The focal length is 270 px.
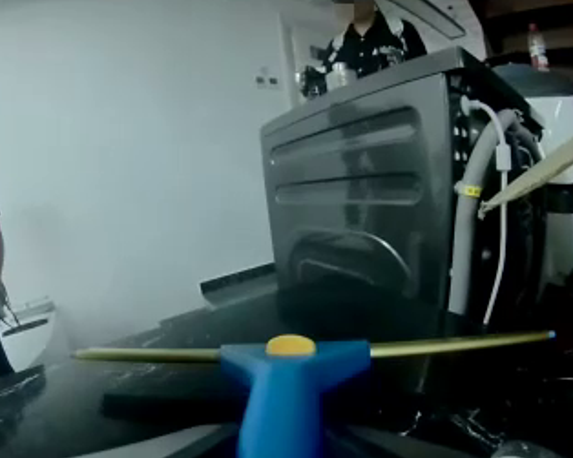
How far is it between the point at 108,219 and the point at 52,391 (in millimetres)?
1668

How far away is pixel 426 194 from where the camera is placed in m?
0.378

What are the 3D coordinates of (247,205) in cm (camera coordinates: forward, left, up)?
(206.7, 29.1, 18.0)

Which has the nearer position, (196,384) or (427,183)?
(196,384)

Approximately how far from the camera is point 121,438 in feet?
0.388

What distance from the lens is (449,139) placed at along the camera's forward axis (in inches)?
13.33

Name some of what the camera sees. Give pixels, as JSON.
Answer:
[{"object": "blue handle", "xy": [274, 446]}]

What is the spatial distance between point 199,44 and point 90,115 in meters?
0.884

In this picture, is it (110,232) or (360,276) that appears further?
(110,232)

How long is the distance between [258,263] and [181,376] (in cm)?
198.4

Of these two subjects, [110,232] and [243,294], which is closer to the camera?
[110,232]

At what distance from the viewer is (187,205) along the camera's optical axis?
5.981 ft

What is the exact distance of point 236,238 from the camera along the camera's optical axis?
2.034m

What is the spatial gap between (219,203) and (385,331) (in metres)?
1.840

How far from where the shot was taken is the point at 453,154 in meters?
0.341

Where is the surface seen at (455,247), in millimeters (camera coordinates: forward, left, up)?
(355, -237, -18)

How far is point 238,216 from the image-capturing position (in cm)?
203.7

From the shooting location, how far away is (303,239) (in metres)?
0.655
